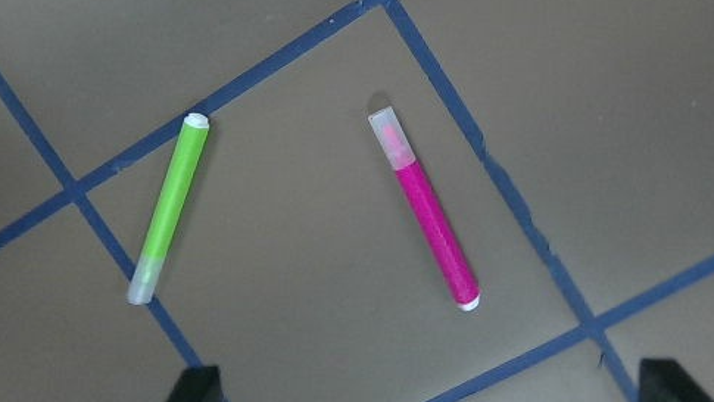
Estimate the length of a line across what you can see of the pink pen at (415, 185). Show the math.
Actual size: about 13.4 cm
Edges: (380, 110), (473, 307)
Size in the image = sqrt((473 - 380)^2 + (307 - 110)^2) = 218 px
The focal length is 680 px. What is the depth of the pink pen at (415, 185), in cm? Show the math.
Depth = focal length * actual size / size in the image = 680 * 13.4 / 218 = 41.8 cm
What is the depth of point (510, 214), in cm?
41.1
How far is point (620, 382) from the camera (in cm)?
42.3
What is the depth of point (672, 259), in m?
0.404
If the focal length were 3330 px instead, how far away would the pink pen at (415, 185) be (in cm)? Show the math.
Depth = focal length * actual size / size in the image = 3330 * 13.4 / 218 = 204.7 cm
